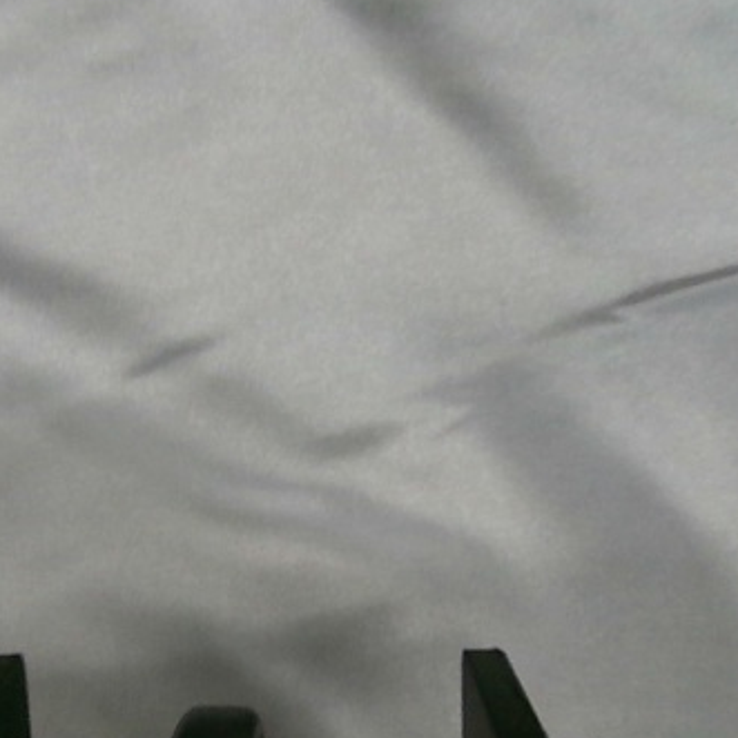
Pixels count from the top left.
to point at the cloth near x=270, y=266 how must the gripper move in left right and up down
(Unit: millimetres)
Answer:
Right 4 millimeters, then up 77 millimeters.
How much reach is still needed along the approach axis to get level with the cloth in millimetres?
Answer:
45 millimeters.
